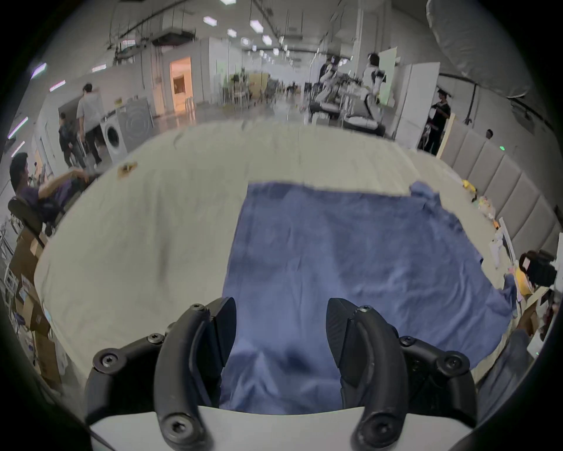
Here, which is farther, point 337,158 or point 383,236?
point 337,158

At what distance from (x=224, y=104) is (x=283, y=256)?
638.1cm

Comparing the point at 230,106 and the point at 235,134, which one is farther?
the point at 230,106

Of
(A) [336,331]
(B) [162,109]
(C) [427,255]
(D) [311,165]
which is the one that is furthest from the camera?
(B) [162,109]

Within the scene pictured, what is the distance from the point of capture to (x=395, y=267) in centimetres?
24.3

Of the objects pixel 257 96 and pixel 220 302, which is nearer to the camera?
pixel 220 302

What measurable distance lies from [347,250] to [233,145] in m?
0.523

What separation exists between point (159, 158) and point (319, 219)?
63.3cm

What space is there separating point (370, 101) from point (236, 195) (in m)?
2.944

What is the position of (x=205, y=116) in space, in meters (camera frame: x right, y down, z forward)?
(-2.099, -3.034, 3.655)

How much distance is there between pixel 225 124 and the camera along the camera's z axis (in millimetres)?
792

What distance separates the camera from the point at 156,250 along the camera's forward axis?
239 millimetres

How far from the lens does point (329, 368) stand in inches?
5.60

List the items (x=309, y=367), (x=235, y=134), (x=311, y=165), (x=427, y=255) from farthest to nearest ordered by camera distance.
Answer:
(x=235, y=134), (x=311, y=165), (x=427, y=255), (x=309, y=367)

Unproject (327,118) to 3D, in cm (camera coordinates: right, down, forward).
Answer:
(88.6, -210.6, 274.0)

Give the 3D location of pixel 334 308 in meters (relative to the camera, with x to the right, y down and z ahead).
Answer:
(0.035, 0.056, 0.101)

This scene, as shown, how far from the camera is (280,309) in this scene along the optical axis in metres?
0.194

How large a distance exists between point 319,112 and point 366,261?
3.833 metres

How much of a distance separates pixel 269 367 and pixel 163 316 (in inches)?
6.10

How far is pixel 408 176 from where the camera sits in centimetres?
49.4

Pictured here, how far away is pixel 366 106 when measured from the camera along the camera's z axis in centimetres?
210.9

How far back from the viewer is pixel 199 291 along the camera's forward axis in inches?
7.99

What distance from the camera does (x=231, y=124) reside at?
797 mm
